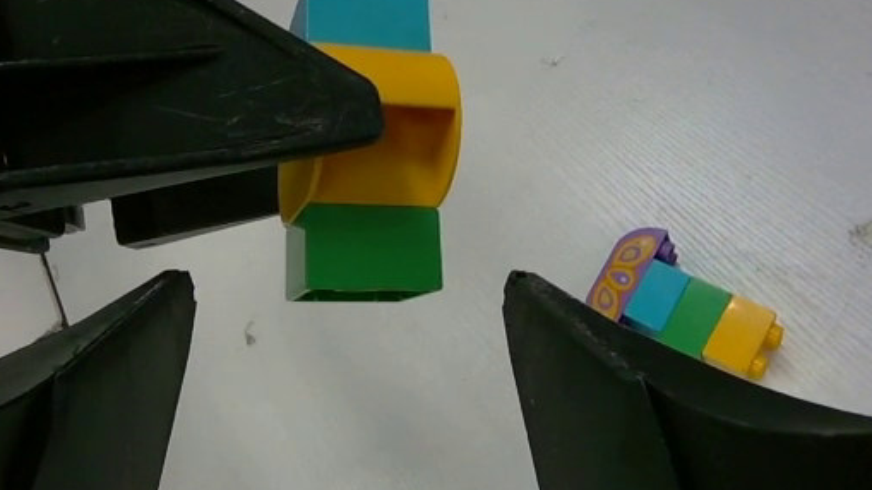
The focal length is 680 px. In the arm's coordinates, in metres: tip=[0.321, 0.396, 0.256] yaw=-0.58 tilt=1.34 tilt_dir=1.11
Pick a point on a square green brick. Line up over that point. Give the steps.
Square green brick: pixel (348, 252)
Going straight down, the gripper lands at: (345, 285)
Offset right in the picture: about 0.001 m
Offset up in the picture: about 0.007 m
Picture right, in the arm's axes = (cos(yaw), sin(yaw)) = (cos(-0.58), sin(-0.58)) = (0.836, -0.548)
Picture up, in the arm's axes = (-sin(yaw), cos(yaw)) = (0.548, 0.836)
Move = offset right * picture right + offset up * picture up = 0.001 * (0.836, -0.548) + 0.007 * (0.548, 0.836) = (0.005, 0.005) m
Goal = tip + move = (0.321, 0.396) + (0.005, 0.005) = (0.326, 0.401) m
Distance to move = sqrt(0.005^2 + 0.005^2) = 0.007 m
Lined up to begin with (within 0.02 m)? 0.007 < 0.02, so yes
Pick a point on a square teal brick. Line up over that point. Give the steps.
Square teal brick: pixel (341, 9)
Going straight down, the gripper lands at: (345, 285)
Offset right in the picture: about 0.007 m
Offset up in the picture: about 0.062 m
Picture right, in the arm's axes = (cos(yaw), sin(yaw)) = (cos(-0.58), sin(-0.58)) = (0.836, -0.548)
Picture up, in the arm's axes = (-sin(yaw), cos(yaw)) = (0.548, 0.836)
Move = offset right * picture right + offset up * picture up = 0.007 * (0.836, -0.548) + 0.062 * (0.548, 0.836) = (0.040, 0.048) m
Goal = tip + move = (0.321, 0.396) + (0.040, 0.048) = (0.361, 0.444) m
Distance to move = sqrt(0.040^2 + 0.048^2) = 0.062 m
Lined up to begin with (within 0.02 m)? 0.062 >= 0.02, so no
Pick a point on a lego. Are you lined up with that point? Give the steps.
Lego: pixel (749, 331)
Going straight down, the gripper lands at: (345, 285)
Offset right in the picture: about 0.088 m
Offset up in the picture: about 0.029 m (measured in the arm's xy plane; from this camera angle, the point appears below the landing spot)
Picture right, in the arm's axes = (cos(yaw), sin(yaw)) = (cos(-0.58), sin(-0.58)) = (0.836, -0.548)
Picture up, in the arm's axes = (-sin(yaw), cos(yaw)) = (0.548, 0.836)
Move = offset right * picture right + offset up * picture up = 0.088 * (0.836, -0.548) + 0.029 * (0.548, 0.836) = (0.089, -0.024) m
Goal = tip + move = (0.321, 0.396) + (0.089, -0.024) = (0.410, 0.372) m
Distance to move = sqrt(0.089^2 + (-0.024)^2) = 0.092 m
Lined up (within 0.02 m)? 0.092 >= 0.02, so no
